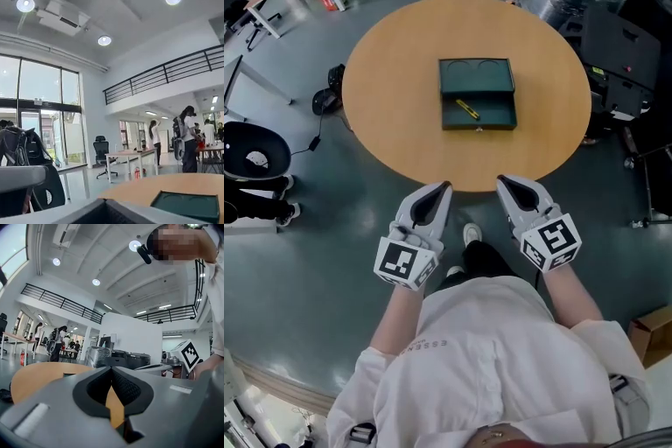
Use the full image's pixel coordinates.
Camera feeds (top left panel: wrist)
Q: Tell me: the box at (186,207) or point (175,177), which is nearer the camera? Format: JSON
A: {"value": "box at (186,207)"}
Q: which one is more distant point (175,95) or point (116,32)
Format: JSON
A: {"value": "point (116,32)"}
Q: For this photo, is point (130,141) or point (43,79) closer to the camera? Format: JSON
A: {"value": "point (43,79)"}
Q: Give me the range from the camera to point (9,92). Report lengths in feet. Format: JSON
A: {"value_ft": 10.7}
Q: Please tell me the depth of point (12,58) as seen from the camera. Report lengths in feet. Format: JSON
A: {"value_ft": 11.6}
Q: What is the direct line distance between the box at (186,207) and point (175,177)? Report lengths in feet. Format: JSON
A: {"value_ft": 1.8}
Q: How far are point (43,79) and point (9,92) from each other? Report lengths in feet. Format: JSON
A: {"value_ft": 4.4}
